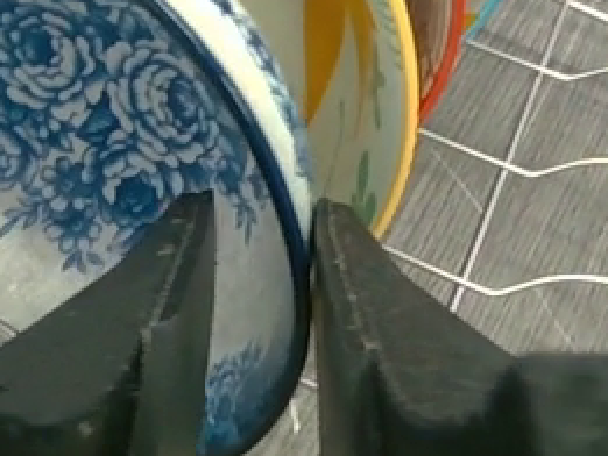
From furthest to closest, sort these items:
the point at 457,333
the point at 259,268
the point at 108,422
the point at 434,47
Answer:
1. the point at 434,47
2. the point at 259,268
3. the point at 457,333
4. the point at 108,422

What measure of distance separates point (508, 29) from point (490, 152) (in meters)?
0.06

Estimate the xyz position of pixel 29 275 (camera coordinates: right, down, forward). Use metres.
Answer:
(-0.056, 0.009, 0.185)

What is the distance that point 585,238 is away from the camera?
28.2cm

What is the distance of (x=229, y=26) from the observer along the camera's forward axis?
0.12m

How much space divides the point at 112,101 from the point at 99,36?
13mm

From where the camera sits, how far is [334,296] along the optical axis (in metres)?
0.11

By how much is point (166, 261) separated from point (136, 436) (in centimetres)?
3.4

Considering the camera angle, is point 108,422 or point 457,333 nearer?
point 108,422

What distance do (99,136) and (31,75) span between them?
16 millimetres

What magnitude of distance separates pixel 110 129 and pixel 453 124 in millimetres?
158

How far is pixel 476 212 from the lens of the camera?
0.28m

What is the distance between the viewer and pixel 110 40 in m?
0.15

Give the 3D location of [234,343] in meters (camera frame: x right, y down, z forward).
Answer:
(-0.011, 0.018, 0.152)

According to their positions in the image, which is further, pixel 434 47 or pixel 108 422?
pixel 434 47

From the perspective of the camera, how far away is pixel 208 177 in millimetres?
155

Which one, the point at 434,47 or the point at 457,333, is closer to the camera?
the point at 457,333

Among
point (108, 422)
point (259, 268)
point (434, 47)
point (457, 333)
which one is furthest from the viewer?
point (434, 47)

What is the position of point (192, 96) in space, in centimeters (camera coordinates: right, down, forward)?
(-1.8, -2.2, 14.9)

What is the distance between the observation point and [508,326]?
0.26 m

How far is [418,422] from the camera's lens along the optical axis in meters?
0.06

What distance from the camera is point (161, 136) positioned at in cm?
15.9
